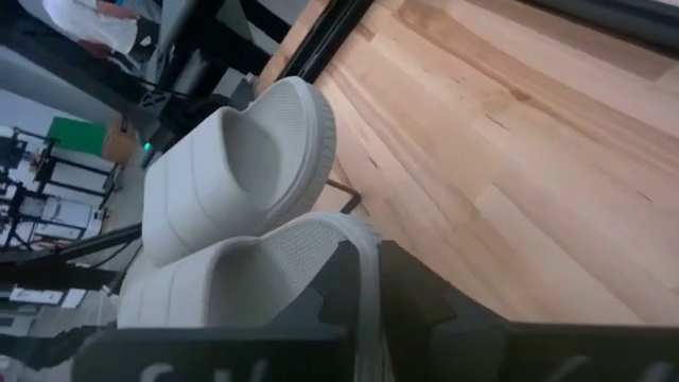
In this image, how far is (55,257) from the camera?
1.845 ft

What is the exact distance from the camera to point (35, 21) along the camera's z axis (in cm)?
41.0

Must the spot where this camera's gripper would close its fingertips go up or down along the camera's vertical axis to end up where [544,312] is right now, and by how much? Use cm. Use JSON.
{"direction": "down", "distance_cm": 6.1}

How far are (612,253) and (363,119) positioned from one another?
0.913 feet

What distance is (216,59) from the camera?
0.78 m

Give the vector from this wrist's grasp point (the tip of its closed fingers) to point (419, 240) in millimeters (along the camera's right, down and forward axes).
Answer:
(65, 24, 202)

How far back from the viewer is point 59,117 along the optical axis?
5014 millimetres

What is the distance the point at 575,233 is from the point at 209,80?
2.569 ft

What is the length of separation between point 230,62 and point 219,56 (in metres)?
0.03

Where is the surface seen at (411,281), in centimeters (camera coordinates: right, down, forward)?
(1.7, 2.0, 7.6)

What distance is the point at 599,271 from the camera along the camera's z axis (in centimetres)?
21.3

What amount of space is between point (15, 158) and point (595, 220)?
6.28m

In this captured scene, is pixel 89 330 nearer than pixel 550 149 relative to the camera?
No

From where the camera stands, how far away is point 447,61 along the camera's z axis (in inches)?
13.79

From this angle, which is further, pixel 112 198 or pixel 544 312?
pixel 112 198

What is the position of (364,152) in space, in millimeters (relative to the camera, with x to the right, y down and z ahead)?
(33, -47, 398)

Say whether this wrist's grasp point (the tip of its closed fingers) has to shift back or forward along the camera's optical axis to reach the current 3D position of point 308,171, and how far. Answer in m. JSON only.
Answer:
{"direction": "forward", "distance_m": 0.070}

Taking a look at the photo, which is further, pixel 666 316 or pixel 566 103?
pixel 566 103

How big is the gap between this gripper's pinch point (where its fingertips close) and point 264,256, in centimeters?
5.2

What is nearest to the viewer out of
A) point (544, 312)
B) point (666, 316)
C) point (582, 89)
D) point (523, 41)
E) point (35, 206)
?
point (666, 316)

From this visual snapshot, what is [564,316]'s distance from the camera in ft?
0.72

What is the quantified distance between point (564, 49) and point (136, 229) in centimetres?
63.8

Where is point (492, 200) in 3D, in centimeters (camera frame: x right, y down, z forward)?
(12.6, 0.5, 27.5)

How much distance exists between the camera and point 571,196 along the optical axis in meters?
0.24

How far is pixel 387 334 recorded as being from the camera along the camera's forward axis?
90 mm

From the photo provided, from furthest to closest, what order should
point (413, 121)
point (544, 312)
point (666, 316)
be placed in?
point (413, 121)
point (544, 312)
point (666, 316)

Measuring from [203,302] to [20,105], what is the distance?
21.251ft
